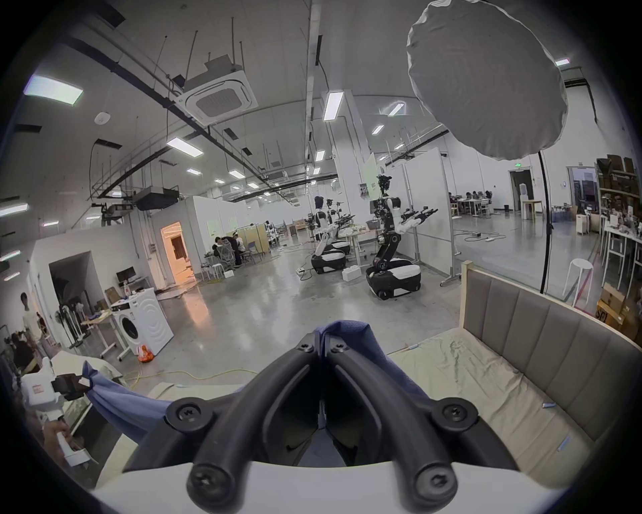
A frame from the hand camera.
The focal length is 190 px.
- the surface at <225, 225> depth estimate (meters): 7.208
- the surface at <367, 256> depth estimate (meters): 4.253
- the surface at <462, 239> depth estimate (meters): 4.039
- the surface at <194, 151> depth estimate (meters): 3.348
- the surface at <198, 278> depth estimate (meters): 6.328
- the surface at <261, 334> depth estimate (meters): 2.151
